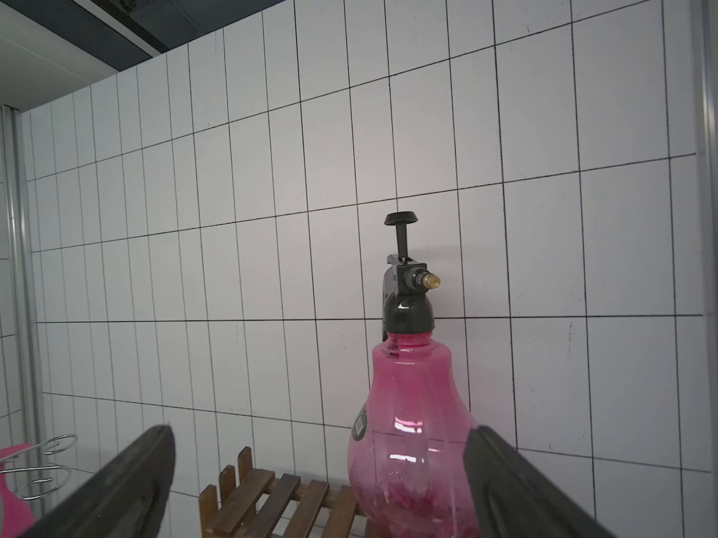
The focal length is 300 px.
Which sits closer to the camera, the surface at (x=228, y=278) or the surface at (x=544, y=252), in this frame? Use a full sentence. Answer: Between the surface at (x=228, y=278) and the surface at (x=544, y=252), the lens is nearest to the surface at (x=544, y=252).
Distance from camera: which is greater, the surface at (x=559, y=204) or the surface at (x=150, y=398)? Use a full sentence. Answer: Checking the surface at (x=559, y=204) against the surface at (x=150, y=398), the farther from the camera turns out to be the surface at (x=150, y=398).
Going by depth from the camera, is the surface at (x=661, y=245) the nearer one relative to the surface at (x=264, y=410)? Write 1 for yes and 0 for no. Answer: 1
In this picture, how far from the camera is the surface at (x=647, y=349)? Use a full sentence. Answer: The depth of the surface at (x=647, y=349) is 0.38 m.
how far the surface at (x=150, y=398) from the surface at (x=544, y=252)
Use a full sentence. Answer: In the real scene, the surface at (x=150, y=398) and the surface at (x=544, y=252) are separated by 0.72 m, point to point.
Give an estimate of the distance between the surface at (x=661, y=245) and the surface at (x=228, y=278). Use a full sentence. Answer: The 3D distance between the surface at (x=661, y=245) and the surface at (x=228, y=278) comes to 0.57 m.
